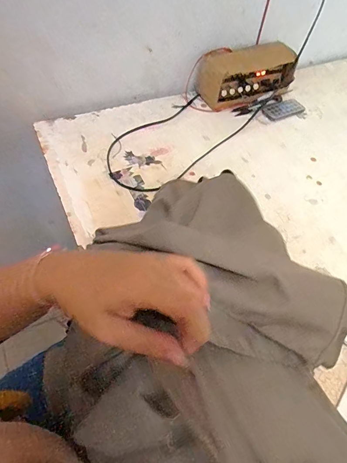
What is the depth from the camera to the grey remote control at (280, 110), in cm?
66.1
